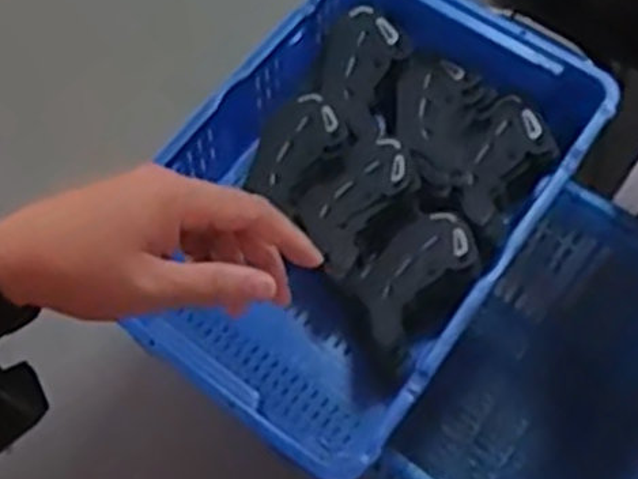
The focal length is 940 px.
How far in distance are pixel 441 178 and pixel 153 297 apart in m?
0.902

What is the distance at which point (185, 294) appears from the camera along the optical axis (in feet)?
1.522

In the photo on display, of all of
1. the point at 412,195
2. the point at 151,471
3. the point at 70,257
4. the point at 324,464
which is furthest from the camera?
the point at 151,471

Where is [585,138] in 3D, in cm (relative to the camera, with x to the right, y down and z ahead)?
(35.4, -13.7, 127.3)

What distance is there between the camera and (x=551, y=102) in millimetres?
1397

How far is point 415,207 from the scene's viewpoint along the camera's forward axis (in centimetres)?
129.7

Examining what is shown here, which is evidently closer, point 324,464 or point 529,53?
point 324,464

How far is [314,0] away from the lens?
1.366 m

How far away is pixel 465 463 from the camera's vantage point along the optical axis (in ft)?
5.516

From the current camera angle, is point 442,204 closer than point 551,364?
Yes

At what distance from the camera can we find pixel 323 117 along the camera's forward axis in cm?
134.2

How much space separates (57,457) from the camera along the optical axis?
5.524 ft

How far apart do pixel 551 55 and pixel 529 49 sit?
0.040 m

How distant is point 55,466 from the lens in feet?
5.516

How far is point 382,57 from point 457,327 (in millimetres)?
456

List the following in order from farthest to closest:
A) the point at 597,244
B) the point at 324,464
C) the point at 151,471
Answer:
the point at 151,471
the point at 597,244
the point at 324,464

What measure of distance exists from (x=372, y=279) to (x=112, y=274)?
2.692 feet

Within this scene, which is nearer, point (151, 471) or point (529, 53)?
point (529, 53)

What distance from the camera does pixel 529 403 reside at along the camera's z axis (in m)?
1.673

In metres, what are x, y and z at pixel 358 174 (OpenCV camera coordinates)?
(0.054, -0.090, 1.307)

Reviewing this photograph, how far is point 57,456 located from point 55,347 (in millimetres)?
193

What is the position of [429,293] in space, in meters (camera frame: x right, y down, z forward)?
(0.141, 0.067, 1.248)

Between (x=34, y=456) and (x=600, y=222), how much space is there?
1033 millimetres
